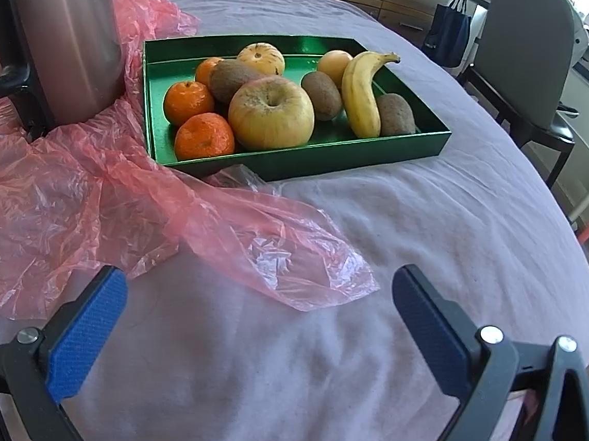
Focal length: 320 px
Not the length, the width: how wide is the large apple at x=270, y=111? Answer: roughly 6.5 cm
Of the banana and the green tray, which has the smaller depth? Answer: the banana
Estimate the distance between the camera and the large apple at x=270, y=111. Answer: roughly 22.6 cm
